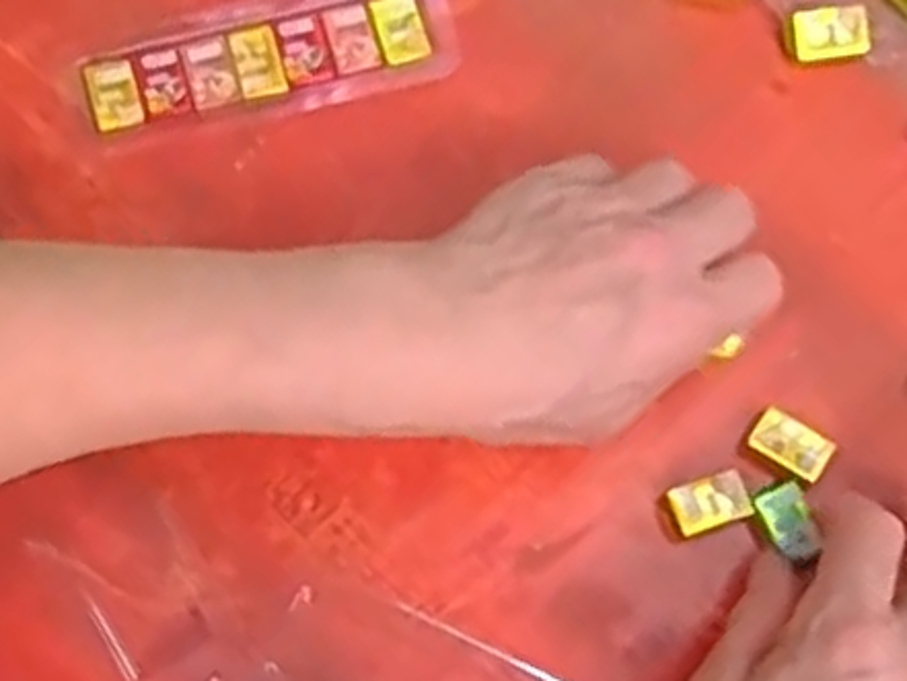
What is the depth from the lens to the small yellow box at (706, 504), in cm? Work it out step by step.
Edge pixels: (662, 514), (747, 486)
Real size across the view ≈ 3.0 cm
Size in pixels = √((747 - 662)² + (514 - 486)²) = 89 px
Focal length ≈ 1210 px
Depth = focal length × real size / size in pixels = 1210 × 3.0 / 89 = 40.8 cm
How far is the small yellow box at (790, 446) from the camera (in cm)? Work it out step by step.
Edge pixels: (753, 423), (826, 469)
Real size across the view ≈ 2.9 cm
Size in pixels = √((826 - 753)² + (469 - 423)²) = 86 px
Depth = focal length × real size / size in pixels = 1210 × 2.9 / 86 = 40.8 cm
